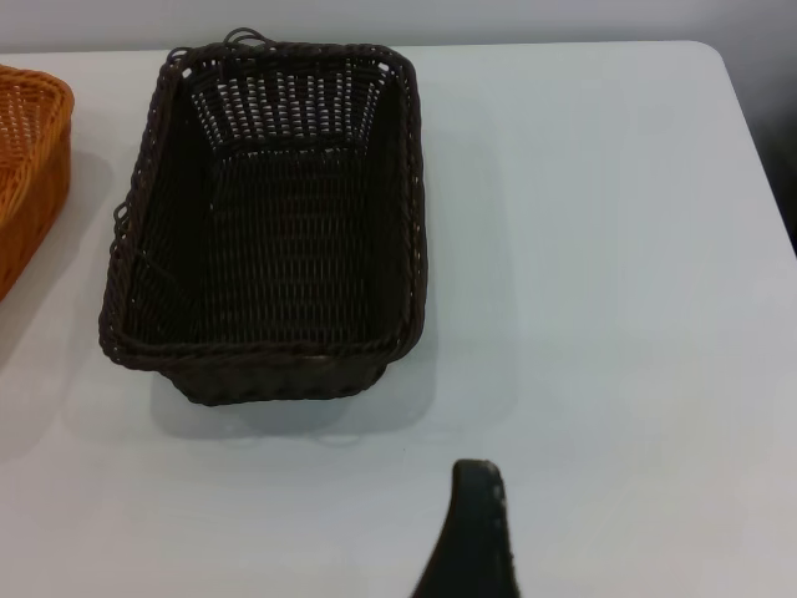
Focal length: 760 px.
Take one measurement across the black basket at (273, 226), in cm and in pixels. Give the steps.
True size ≈ 20.3 cm
Edges: (121, 203), (426, 243)
Size in pixels = √((426 - 121)² + (243 - 203)²) = 308 px
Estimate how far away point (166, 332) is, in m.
0.509
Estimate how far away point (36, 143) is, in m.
0.569
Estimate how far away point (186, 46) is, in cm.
78.7
